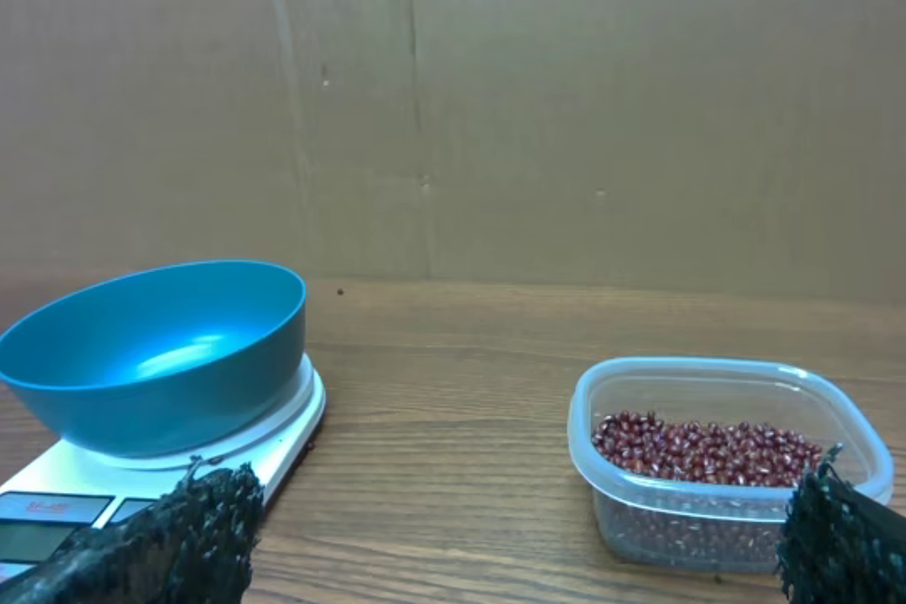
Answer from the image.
The white scale at (81, 487) - right of the hand or not? Write 1 for yes and 0 for no. 0
L/R offset to the blue bowl at (188, 329) from the tips in meters? 0.260 m left
What's the along-axis gap between the gripper tips and the white scale at (81, 487) in meters? about 0.166 m
